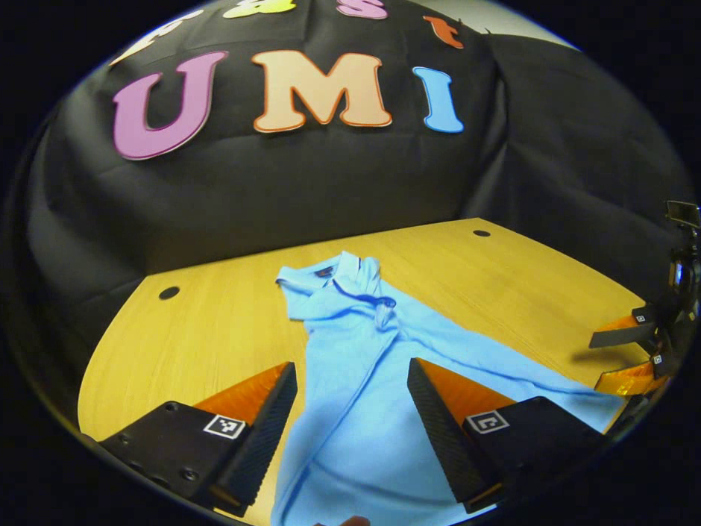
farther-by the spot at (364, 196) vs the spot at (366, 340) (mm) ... 290
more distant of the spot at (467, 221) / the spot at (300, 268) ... spot at (467, 221)
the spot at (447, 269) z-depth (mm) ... 434
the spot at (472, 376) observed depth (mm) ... 209
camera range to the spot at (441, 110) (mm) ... 497
